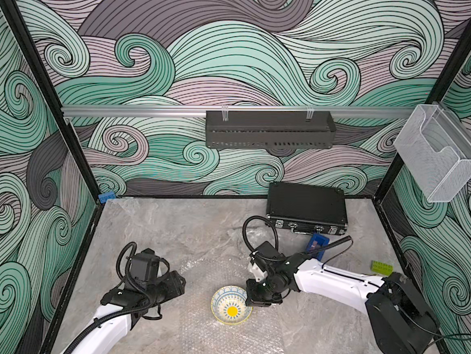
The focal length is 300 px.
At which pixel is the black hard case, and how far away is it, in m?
(303, 206), 1.158 m
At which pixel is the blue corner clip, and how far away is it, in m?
(103, 198), 1.244 m
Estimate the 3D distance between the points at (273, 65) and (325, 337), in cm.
81.6
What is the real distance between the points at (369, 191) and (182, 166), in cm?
80.2
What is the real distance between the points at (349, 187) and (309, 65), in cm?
56.9
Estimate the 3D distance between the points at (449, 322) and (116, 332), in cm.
95.3
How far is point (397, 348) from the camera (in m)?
0.476
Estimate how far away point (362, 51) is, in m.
0.854
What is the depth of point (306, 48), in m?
0.839
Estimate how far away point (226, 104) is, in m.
0.977
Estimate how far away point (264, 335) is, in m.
0.866
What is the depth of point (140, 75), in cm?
90.8
